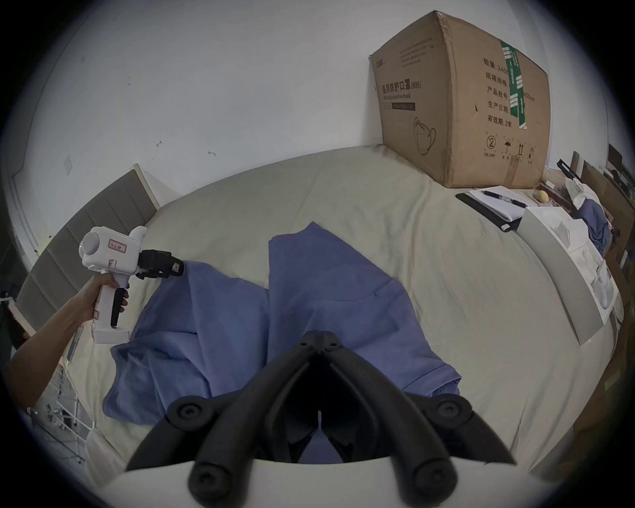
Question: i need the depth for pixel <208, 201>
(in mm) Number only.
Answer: 678

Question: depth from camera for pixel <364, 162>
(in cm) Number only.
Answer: 63.0

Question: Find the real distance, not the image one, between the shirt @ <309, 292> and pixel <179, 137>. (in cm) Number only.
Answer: 118.2

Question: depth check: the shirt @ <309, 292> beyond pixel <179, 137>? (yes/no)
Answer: No.

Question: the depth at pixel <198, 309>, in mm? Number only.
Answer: 251

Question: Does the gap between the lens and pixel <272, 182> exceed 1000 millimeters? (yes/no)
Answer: No.

